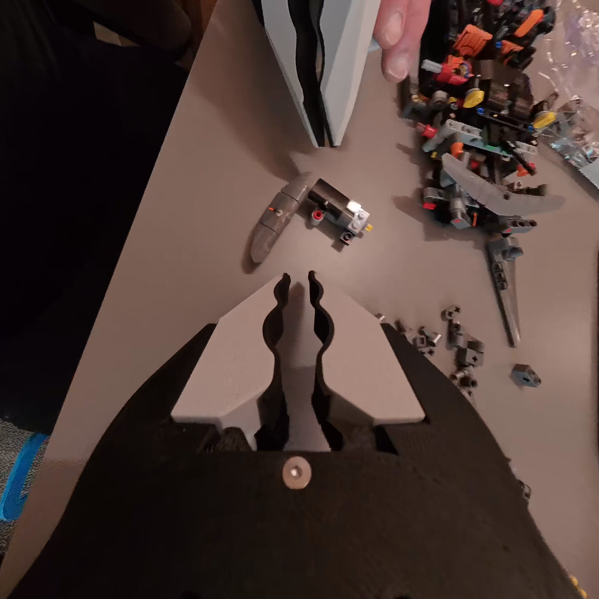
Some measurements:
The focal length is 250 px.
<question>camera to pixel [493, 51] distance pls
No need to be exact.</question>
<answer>19 cm</answer>
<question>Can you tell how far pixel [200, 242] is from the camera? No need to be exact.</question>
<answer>15 cm</answer>
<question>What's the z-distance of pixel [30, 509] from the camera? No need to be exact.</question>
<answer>11 cm</answer>
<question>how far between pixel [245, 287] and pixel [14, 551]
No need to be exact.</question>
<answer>16 cm</answer>
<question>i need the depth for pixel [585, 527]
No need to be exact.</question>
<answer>20 cm</answer>
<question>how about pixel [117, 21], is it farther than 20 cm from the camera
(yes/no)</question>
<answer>yes</answer>
